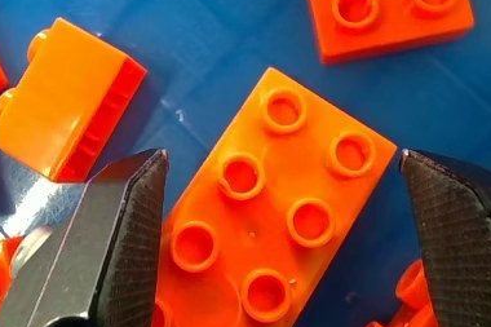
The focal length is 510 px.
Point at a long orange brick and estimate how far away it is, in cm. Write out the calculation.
Location: (266, 243)
Edge pixels: (177, 203), (316, 287)
Size in the image = sqrt((316 - 177)**2 + (287 - 203)**2) = 162 px
Physical size ~ 3.1 cm
Distance = focal length * physical size / size in the image = 510 * 3.1 / 162 = 9.8 cm
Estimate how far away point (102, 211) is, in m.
0.073
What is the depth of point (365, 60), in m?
0.118
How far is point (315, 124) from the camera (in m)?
0.101
